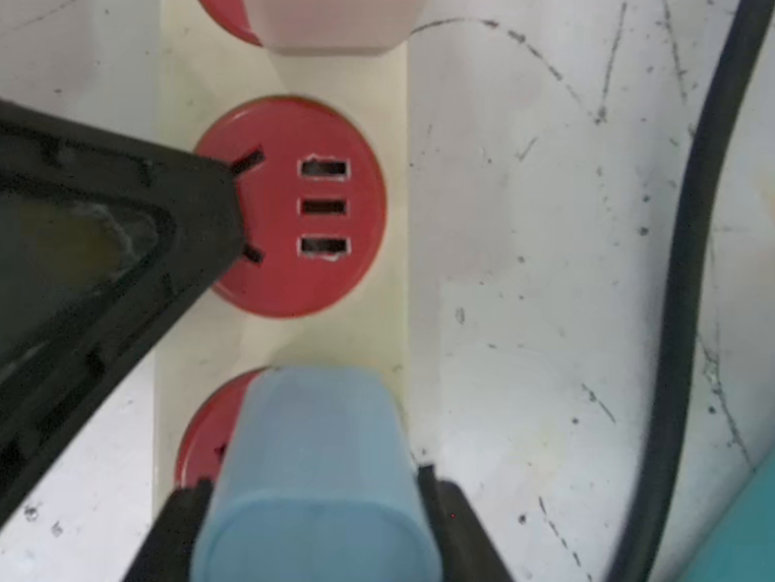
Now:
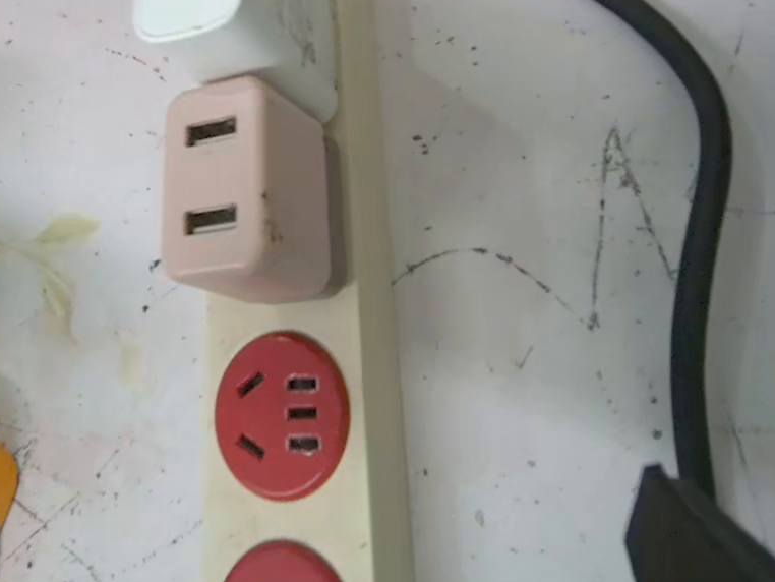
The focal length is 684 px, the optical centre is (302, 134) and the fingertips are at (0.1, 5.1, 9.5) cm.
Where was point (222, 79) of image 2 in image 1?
out of view
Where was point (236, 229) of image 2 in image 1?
out of view
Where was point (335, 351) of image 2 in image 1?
[367, 129]
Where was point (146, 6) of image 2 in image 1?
out of view
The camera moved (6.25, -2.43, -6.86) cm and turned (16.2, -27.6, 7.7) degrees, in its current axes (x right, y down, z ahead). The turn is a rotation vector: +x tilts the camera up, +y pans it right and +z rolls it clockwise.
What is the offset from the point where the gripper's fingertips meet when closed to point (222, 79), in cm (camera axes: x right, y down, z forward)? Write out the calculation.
Same point in image 1: out of view, so can't triangulate
Depth by eye ≈ 15.4 cm
Right of the camera = (x − centre x) × depth ÷ focal length = (222 − 302) × 15.4 ÷ 684 = -1.8 cm
Down from the camera = (y − centre y) × depth ÷ focal length = (79 − 134) × 15.4 ÷ 684 = -1.2 cm
Offset = (right, down, depth) − fingertips = (-1.8, -1.2, 15.4) − (0.1, 5.1, 9.5) = (-1.9, -6.3, 5.9) cm
If I closed now, would that point be between the fingertips? no
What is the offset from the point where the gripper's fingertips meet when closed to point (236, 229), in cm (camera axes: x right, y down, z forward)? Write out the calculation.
Same point in image 1: out of view, so can't triangulate
Depth by eye ≈ 13.8 cm
Right of the camera = (x − centre x) × depth ÷ focal length = (236 − 302) × 13.8 ÷ 684 = -1.3 cm
Down from the camera = (y − centre y) × depth ÷ focal length = (229 − 134) × 13.8 ÷ 684 = 1.9 cm
Offset = (right, down, depth) − fingertips = (-1.3, 1.9, 13.8) − (0.1, 5.1, 9.5) = (-1.4, -3.2, 4.3) cm
If I closed now, would that point be between the fingertips? no
